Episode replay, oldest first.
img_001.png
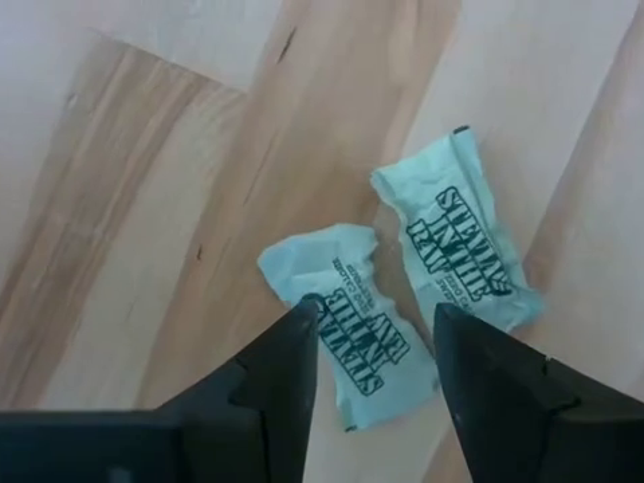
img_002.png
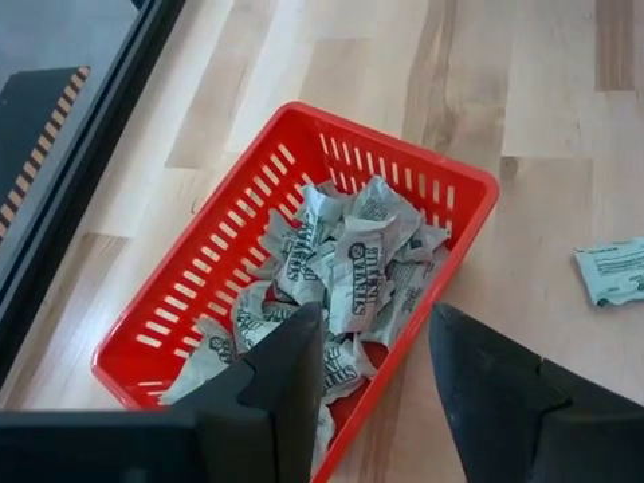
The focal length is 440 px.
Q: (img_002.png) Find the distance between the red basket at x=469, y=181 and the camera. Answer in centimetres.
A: The red basket at x=469, y=181 has a depth from the camera of 16.8 centimetres.
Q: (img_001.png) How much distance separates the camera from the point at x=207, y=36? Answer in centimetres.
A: The z-distance from the camera to the point at x=207, y=36 is 11.2 centimetres.
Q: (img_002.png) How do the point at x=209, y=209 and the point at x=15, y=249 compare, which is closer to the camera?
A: Of the two, the point at x=209, y=209 and the point at x=15, y=249, the one nearest the camera is the point at x=209, y=209.
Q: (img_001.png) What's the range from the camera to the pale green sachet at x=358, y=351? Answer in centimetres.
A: The distance between the lens and the pale green sachet at x=358, y=351 is 11.7 centimetres.
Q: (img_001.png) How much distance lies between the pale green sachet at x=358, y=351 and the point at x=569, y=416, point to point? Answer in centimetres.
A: The point at x=569, y=416 lies at a distance from the pale green sachet at x=358, y=351 of about 6.6 centimetres.
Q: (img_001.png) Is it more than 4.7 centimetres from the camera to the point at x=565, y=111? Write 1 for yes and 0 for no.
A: 1
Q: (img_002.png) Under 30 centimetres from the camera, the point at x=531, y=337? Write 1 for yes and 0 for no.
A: 1
